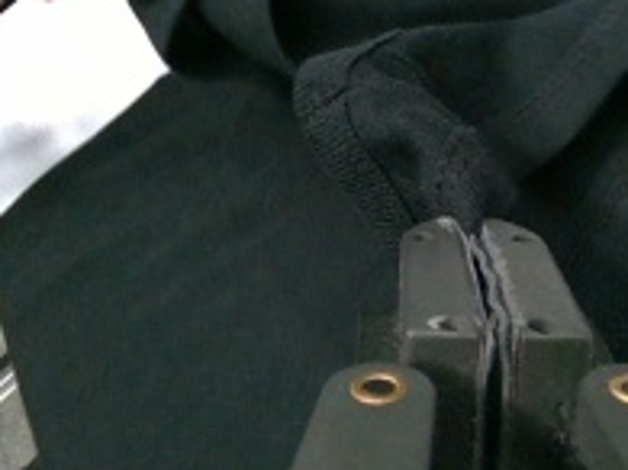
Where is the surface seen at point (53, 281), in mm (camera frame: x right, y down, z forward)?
(-103, 19, 293)

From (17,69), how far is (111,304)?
0.741 feet

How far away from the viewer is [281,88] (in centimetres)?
28.7

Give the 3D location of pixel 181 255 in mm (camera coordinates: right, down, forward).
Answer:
(-47, 8, 263)

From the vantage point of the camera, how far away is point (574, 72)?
5.92 inches

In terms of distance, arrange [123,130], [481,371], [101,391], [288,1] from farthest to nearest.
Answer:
[123,130]
[101,391]
[288,1]
[481,371]

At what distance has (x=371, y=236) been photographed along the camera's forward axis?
0.221 meters

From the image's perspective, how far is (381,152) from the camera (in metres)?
0.138

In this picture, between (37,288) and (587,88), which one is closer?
(587,88)

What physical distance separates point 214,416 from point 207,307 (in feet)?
0.133

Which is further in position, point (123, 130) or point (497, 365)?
point (123, 130)

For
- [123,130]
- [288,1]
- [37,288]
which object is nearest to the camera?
[288,1]

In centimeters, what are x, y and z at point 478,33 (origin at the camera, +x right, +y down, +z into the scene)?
(4.0, -4.9, 16.5)

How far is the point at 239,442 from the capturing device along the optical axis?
20.5cm

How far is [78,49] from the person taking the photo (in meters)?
0.405

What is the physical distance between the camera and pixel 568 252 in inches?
5.84

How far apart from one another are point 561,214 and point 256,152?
0.145 m

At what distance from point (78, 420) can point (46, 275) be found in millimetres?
75

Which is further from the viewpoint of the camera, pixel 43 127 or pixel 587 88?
pixel 43 127

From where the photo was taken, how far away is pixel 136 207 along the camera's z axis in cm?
29.2

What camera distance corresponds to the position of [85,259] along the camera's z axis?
0.954 ft

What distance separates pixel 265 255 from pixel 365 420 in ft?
0.582
